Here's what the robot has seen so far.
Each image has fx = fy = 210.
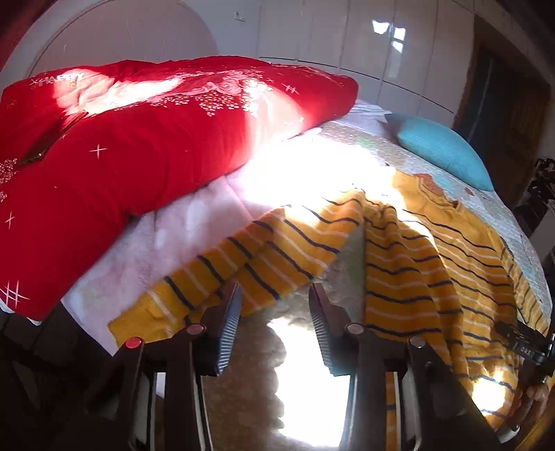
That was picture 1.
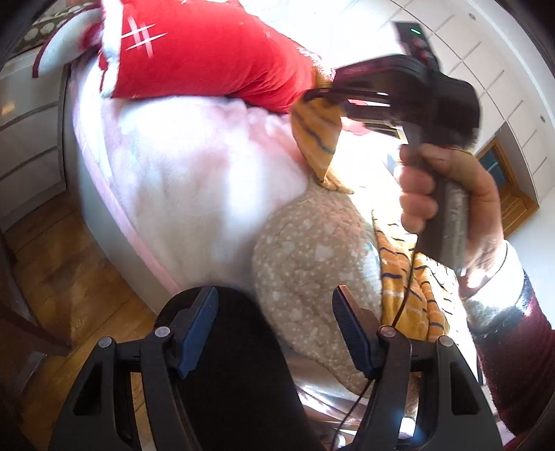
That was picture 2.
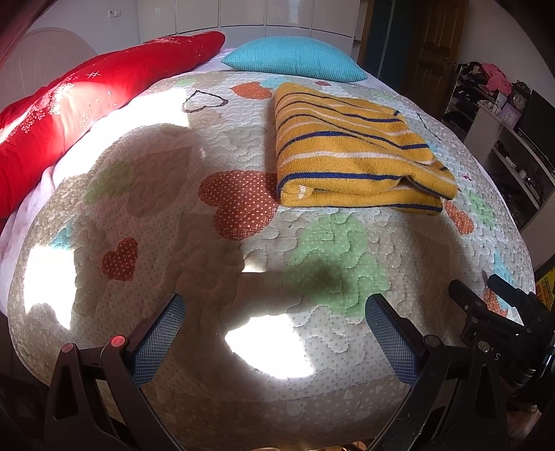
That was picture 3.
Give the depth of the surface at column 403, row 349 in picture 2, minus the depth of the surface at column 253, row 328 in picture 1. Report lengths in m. -0.11
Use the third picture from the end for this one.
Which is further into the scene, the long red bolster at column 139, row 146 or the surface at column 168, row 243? surface at column 168, row 243
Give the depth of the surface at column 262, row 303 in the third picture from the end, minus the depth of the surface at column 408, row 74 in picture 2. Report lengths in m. 0.09
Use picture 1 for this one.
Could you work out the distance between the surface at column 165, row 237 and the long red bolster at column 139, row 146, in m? 0.12
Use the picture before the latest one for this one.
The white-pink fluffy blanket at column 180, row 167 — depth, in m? 0.19
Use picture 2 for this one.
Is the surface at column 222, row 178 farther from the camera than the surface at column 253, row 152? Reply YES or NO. NO
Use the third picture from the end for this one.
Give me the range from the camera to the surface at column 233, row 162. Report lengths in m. 0.33
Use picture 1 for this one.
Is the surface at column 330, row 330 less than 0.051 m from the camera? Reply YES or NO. NO
